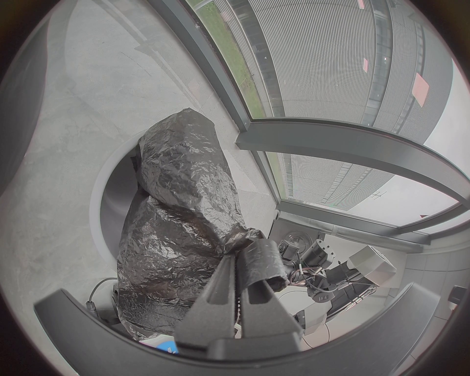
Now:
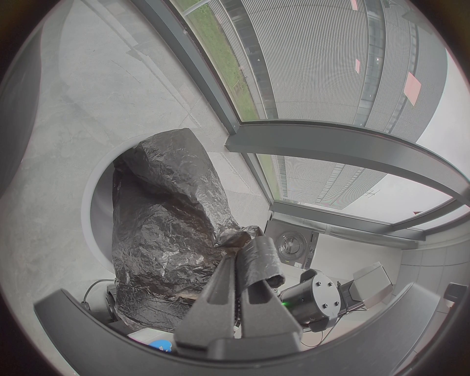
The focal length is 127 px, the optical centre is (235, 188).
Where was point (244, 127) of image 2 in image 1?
[255, 125]
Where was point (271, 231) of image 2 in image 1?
[277, 231]
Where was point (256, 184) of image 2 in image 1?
[263, 183]
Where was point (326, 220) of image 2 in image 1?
[333, 221]
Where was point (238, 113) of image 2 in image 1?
[249, 110]
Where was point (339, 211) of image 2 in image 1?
[345, 212]
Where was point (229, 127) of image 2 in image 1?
[240, 124]
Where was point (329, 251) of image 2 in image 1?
[334, 252]
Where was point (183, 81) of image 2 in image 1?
[194, 78]
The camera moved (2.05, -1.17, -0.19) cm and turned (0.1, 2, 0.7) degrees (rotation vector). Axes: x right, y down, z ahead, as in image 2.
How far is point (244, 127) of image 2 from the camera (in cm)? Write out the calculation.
Match in image 1: (255, 125)
Lens distortion: small
Without the rotation = (255, 125) rotated by (-0.1, -2, -0.7) degrees = (250, 125)
Shift in x = 250 - 244 = 6 px, too small to triangulate
Depth by eye ≈ 65.6 cm
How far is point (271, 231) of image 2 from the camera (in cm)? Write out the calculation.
Match in image 1: (277, 231)
Lens distortion: small
Without the rotation = (277, 231) rotated by (-0.1, -2, -0.7) degrees = (273, 230)
Shift in x = 273 - 271 = 2 px, too small to triangulate
Depth by eye ≈ 196.8 cm
